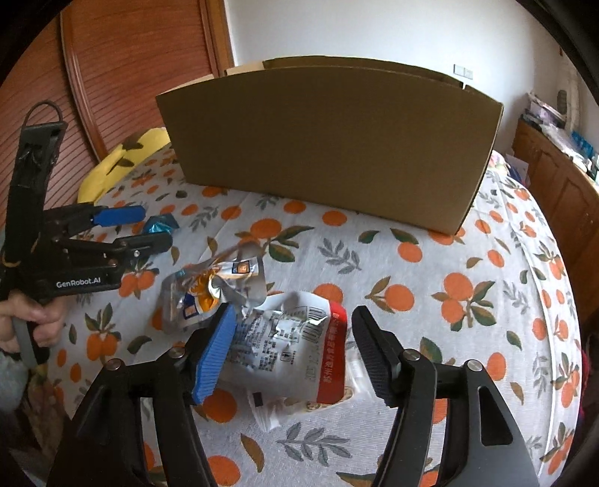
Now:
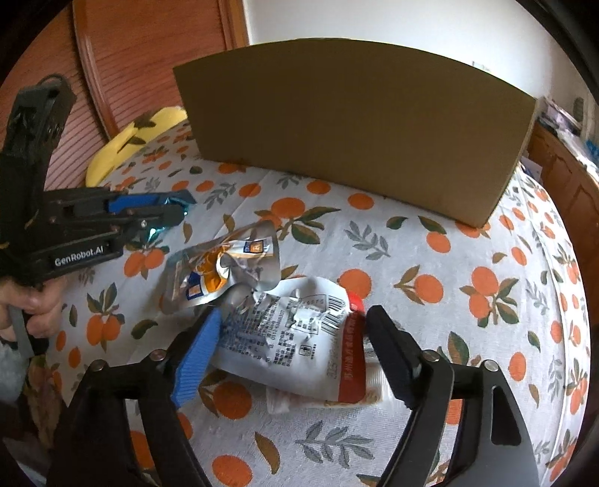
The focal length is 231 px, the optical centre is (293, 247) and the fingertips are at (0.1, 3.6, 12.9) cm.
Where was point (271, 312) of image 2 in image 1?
[257, 324]
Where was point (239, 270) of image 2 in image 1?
[229, 290]
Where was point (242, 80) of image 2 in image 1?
[221, 109]
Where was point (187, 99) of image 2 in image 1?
[171, 127]
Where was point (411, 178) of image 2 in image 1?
[380, 193]
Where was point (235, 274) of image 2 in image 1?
[226, 293]
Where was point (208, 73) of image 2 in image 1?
[189, 102]
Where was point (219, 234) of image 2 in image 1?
[205, 256]
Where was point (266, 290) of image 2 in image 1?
[254, 306]
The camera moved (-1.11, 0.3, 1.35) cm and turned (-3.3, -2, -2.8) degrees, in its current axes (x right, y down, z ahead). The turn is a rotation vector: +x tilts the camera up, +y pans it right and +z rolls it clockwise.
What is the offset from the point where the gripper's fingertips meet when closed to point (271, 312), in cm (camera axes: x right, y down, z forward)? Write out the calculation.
Same point in image 1: (257, 324)
Lens distortion: too large to triangulate
Estimated depth ≈ 10.2 cm
Right of the camera = (x - centre x) · depth / focal length = (271 - 293) · 10.2 / 231 = -1.0 cm
Down from the camera = (y - centre y) · depth / focal length = (312 - 247) · 10.2 / 231 = 2.9 cm
From the fingertips = (right, down, depth) - fingertips = (-1.0, 2.9, 10.2) - (0.1, 3.6, 12.9) = (-1.1, -0.7, -2.7) cm
Between the fingers? maybe
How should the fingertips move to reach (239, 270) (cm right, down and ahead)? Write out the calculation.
Same point in image 1: (229, 290)
Lens distortion: too large to triangulate
Estimated depth ≈ 12.0 cm
Right of the camera = (x - centre x) · depth / focal length = (239 - 293) · 12.0 / 231 = -2.8 cm
Down from the camera = (y - centre y) · depth / focal length = (270 - 247) · 12.0 / 231 = 1.2 cm
From the fingertips = (right, down, depth) - fingertips = (-2.8, 1.2, 12.0) - (0.1, 3.6, 12.9) = (-2.9, -2.4, -0.9) cm
Between the fingers? no
